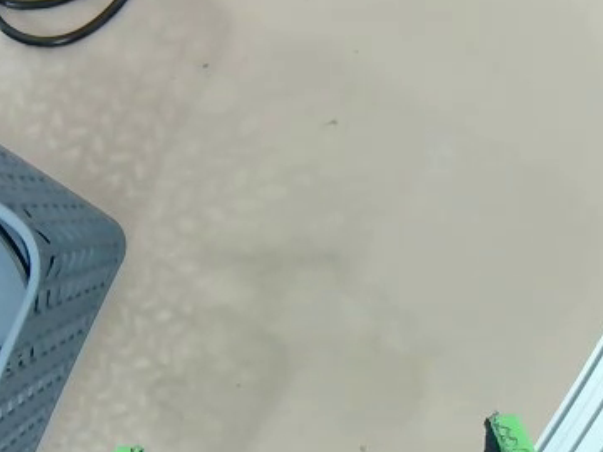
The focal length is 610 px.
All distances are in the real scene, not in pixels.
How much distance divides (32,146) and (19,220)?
148 mm

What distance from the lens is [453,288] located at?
34.3 centimetres

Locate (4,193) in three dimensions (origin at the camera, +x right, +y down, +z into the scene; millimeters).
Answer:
(-136, -16, 256)

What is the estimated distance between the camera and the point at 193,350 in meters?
0.358

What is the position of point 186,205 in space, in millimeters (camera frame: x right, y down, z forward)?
(-67, -13, 352)

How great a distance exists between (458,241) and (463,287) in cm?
2.7

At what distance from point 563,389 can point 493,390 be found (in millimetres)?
46

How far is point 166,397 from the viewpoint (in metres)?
0.362

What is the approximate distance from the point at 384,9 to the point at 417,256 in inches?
5.72

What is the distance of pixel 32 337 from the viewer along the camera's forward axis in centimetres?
25.7

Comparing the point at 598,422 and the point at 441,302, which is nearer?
the point at 441,302

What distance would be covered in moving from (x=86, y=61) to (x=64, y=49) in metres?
0.018

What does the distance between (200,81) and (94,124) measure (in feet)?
0.232

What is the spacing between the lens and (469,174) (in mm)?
338

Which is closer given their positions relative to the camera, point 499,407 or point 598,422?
point 499,407

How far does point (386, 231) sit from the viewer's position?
0.344 meters

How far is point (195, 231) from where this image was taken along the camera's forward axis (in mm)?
353

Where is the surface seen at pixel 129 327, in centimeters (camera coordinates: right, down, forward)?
(-10.6, 6.2, 36.0)

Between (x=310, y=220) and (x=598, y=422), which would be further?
(x=598, y=422)

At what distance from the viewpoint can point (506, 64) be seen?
13.07 inches

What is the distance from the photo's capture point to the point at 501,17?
0.330 metres
